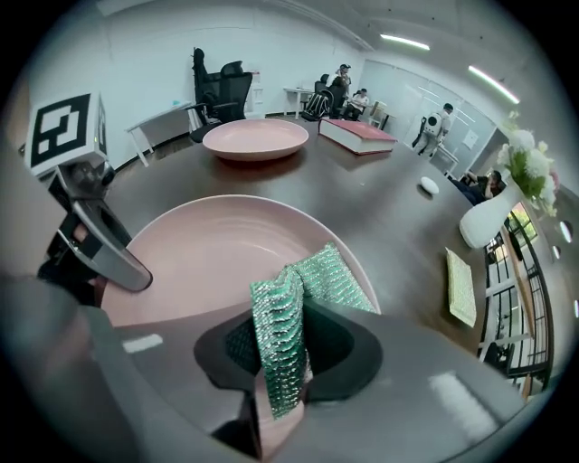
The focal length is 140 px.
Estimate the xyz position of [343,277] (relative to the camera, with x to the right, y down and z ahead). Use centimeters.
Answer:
(4.8, 3.9, 11.6)

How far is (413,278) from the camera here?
147 mm

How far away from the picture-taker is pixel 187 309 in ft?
0.332

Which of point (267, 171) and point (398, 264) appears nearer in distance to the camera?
point (398, 264)

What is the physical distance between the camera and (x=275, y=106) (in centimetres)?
261.6

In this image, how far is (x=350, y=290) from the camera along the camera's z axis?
11.1 centimetres

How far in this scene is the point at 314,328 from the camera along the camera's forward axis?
83mm

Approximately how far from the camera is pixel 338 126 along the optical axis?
32.1 cm

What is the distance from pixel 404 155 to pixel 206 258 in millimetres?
734

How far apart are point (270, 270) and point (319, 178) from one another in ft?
0.632

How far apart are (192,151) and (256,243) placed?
33.8 centimetres

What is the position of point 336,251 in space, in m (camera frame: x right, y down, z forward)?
(0.044, 0.018, 0.127)

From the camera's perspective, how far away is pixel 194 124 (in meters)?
1.454

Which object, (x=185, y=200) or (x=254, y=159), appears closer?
(x=185, y=200)

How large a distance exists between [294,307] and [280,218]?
0.297ft

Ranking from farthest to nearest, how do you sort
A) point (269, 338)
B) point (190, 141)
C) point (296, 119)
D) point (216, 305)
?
1. point (296, 119)
2. point (190, 141)
3. point (216, 305)
4. point (269, 338)

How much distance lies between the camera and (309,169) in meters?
0.256
